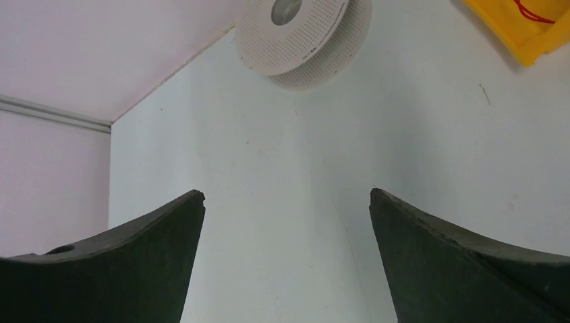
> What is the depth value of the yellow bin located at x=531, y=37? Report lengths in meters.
0.251
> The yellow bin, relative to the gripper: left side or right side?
right
